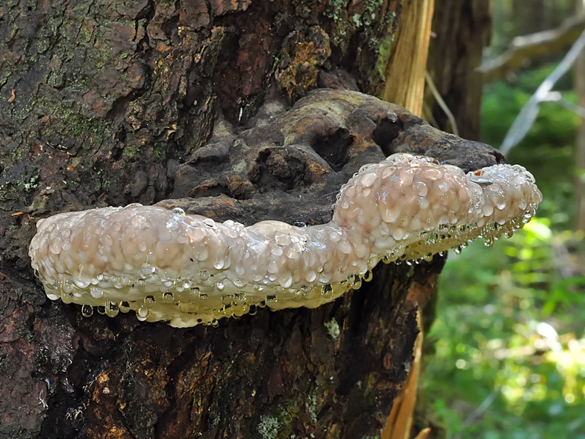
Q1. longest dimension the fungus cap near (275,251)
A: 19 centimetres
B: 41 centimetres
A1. A

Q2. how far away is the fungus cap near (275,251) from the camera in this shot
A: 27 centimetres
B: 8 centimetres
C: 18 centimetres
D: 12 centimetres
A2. A

